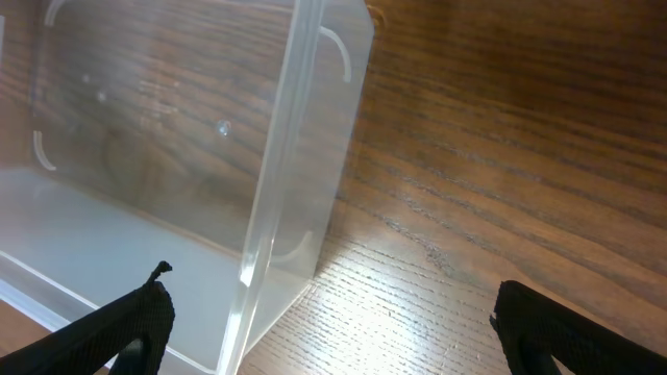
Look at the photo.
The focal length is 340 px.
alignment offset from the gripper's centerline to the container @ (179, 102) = left by 0.107 m and up by 0.026 m
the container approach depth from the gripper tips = 0.167 m
